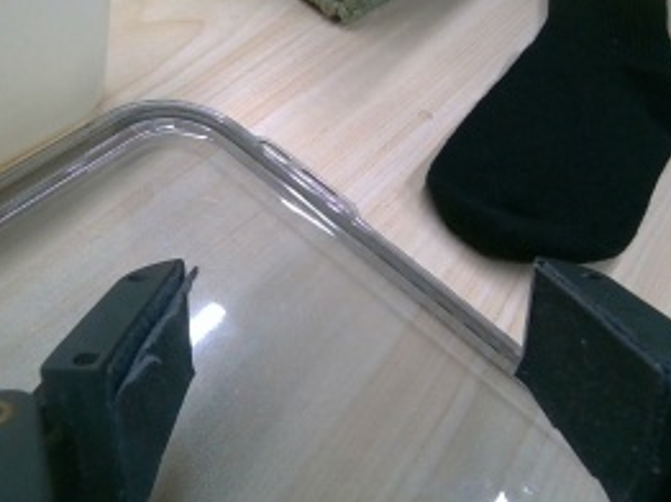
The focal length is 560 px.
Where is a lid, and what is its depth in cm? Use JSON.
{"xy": [367, 452], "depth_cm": 14.4}
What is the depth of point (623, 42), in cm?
28.5
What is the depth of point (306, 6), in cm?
23.4
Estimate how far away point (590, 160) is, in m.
0.228
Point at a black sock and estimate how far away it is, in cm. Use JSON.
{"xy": [551, 160], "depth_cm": 22.0}
